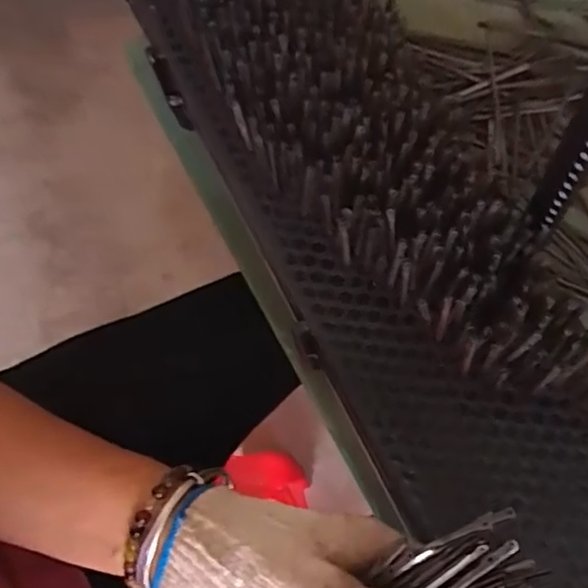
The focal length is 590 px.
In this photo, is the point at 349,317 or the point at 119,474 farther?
the point at 349,317

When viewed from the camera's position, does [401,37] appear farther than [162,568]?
Yes

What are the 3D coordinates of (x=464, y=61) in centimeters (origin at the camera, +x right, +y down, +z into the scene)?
(13.6, -17.8, 46.9)

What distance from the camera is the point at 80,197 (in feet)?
4.208

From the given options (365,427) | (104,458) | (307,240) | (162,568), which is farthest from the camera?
(307,240)

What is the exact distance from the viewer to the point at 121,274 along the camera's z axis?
4.100 ft

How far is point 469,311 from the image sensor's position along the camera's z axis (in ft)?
0.976

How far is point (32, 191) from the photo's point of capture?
51.67 inches

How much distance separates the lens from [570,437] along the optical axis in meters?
0.290

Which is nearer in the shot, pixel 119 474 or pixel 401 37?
pixel 119 474

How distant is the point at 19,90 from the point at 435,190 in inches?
48.24

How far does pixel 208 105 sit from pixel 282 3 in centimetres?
9.7

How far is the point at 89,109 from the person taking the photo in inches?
52.38

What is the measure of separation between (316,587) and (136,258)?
1082 millimetres

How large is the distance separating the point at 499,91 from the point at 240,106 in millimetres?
214

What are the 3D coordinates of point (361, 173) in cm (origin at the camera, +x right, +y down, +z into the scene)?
(3.9, -6.2, 32.6)

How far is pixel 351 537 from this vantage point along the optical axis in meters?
0.242

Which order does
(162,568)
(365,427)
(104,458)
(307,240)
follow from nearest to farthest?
(162,568) → (104,458) → (365,427) → (307,240)

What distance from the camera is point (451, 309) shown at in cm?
29.4

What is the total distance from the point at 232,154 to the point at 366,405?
16.9cm

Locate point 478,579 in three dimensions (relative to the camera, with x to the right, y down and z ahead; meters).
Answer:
(0.077, 0.120, 0.223)

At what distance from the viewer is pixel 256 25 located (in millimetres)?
367

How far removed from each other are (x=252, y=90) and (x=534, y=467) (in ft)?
0.837
